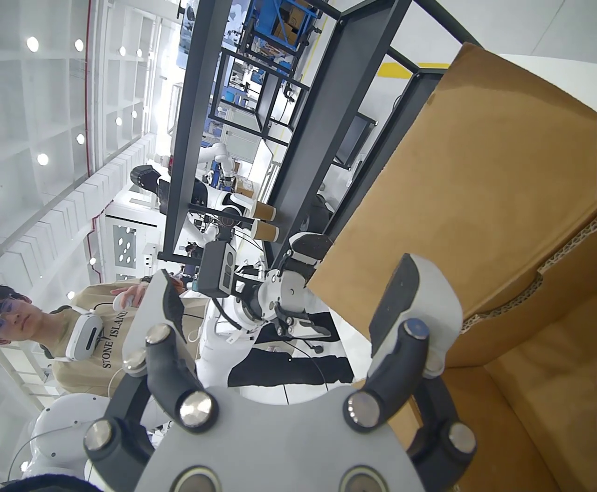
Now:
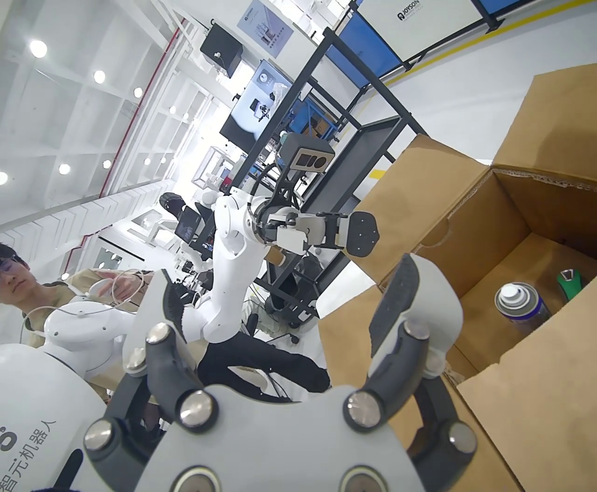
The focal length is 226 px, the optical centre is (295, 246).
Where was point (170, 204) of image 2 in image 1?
[144, 181]
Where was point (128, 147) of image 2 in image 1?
[93, 112]
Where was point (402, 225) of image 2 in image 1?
hidden
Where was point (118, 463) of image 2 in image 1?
on the gripper
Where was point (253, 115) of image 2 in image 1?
hidden
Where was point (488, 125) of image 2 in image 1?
out of view
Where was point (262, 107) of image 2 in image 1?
hidden
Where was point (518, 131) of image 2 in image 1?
out of view
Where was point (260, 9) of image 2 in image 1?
out of view
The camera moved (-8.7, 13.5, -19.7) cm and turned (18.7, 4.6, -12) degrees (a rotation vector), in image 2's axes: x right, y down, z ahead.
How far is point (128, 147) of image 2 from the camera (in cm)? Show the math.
Same point in image 1: (93, 112)
Lens distortion: too large to triangulate
Estimated depth ≈ 412.9 cm
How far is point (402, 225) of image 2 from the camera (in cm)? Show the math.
Same point in image 1: hidden, so can't triangulate
Estimated depth ≈ 34.4 cm
